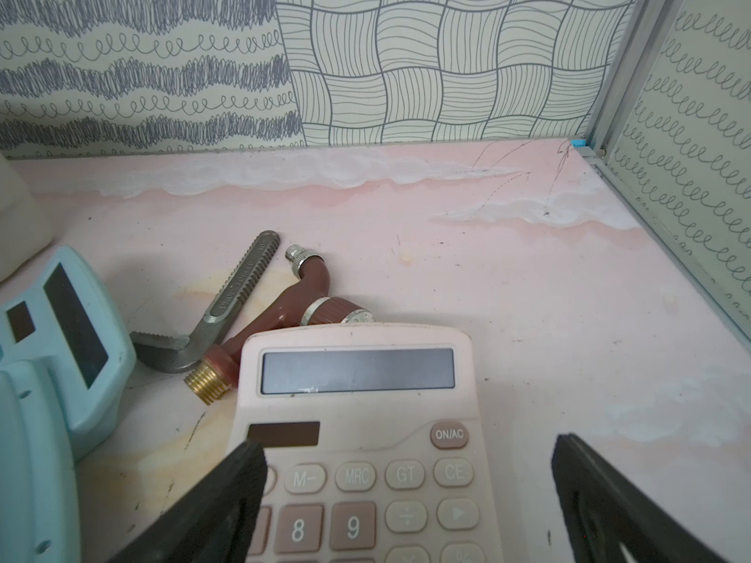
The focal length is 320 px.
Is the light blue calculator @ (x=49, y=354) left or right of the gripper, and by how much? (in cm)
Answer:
19.8 to the left
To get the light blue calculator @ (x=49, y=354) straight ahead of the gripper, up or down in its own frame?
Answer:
down
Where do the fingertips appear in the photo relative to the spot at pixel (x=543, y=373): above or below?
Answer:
below
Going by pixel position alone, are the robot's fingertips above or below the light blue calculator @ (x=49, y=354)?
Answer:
below
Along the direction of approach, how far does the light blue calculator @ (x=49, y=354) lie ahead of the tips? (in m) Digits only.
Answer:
0.073
